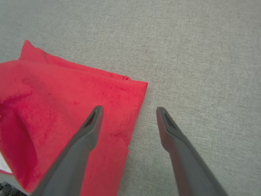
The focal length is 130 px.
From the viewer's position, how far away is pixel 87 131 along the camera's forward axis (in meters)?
0.078

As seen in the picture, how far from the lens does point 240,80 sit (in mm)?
158

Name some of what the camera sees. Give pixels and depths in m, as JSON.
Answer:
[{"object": "bare table", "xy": [222, 68], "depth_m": 0.165}, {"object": "shirt", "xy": [45, 103], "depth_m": 0.158}]

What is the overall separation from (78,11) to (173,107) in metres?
0.237

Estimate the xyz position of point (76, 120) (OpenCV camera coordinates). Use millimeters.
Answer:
(-62, 25, 150)

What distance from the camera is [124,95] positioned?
0.151 metres

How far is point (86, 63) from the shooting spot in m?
0.195

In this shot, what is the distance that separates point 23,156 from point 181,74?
21.4 cm

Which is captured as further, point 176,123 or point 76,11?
point 76,11

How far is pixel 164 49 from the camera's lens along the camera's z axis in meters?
0.183

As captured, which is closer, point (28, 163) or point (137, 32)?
point (28, 163)

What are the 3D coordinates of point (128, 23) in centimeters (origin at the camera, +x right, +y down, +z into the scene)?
(-0.4, -11.7, 20.8)

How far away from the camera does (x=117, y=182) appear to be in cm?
14.1

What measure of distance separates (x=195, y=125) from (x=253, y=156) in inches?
2.47

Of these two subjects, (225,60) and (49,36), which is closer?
(225,60)

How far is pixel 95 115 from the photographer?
0.092m

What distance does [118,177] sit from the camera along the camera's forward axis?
0.142 metres

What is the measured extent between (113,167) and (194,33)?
7.90 inches
